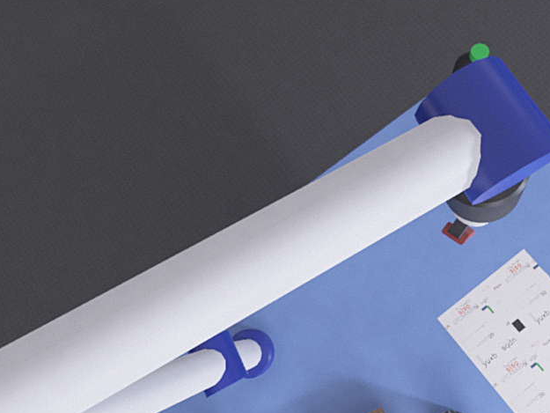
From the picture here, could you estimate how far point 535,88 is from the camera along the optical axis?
147.0 cm

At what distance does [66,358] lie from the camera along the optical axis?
0.748 feet

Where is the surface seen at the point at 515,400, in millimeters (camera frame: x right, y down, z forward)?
(421, 340, 736)

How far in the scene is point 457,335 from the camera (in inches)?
30.74

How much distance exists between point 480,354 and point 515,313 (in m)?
0.10

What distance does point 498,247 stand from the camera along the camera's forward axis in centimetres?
80.0

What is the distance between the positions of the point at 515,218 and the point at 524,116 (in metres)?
0.64

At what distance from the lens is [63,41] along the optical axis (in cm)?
194.5

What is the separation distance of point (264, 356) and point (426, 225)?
1.301ft

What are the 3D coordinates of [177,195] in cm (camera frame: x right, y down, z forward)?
(-35.9, -4.0, 166.2)

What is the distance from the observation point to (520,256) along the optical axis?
0.79 metres

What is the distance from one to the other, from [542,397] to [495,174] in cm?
68.0

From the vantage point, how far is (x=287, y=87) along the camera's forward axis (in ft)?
5.49

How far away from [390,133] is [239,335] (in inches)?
19.84

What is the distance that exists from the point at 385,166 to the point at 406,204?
0.03m

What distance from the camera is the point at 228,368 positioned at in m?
0.63

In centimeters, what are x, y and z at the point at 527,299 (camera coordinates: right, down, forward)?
(46.4, 17.1, 76.8)

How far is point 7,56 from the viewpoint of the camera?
6.519 feet
